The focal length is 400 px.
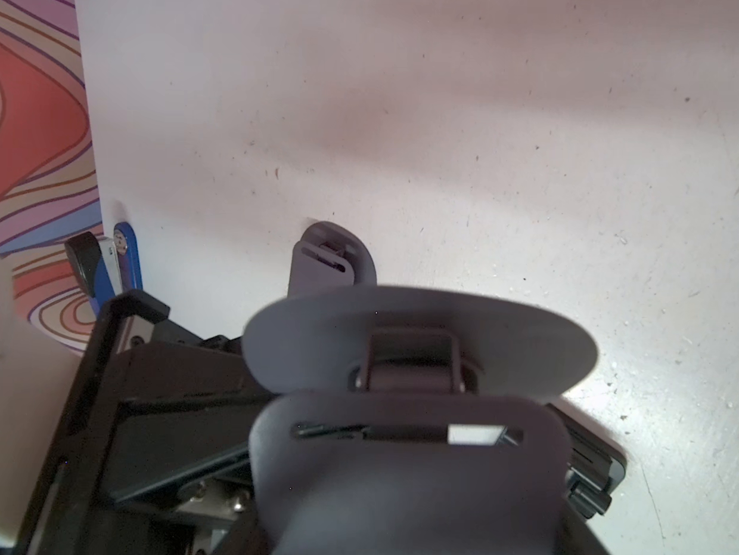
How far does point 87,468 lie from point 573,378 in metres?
0.136

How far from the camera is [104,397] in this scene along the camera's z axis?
0.441 ft

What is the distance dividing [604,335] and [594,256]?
4.5 cm

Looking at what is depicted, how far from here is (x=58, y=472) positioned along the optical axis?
12.8cm

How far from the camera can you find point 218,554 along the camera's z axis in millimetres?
79

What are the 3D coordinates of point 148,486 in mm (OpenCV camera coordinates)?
(-62, 56, 123)

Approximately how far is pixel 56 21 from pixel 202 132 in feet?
0.951

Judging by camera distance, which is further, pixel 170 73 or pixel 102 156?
pixel 102 156

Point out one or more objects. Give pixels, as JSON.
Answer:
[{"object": "round plate", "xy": [418, 328]}]

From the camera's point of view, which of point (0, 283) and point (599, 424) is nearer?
point (0, 283)

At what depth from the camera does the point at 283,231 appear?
1.188ft

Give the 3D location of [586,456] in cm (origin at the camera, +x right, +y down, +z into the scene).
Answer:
(13.0, 10.0, 22.7)

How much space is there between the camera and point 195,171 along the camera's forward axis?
41.5cm

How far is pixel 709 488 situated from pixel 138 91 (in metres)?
0.565

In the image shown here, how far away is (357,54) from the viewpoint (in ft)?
0.913

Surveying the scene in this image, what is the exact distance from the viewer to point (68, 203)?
583 millimetres

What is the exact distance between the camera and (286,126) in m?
0.332

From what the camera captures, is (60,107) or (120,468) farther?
(60,107)
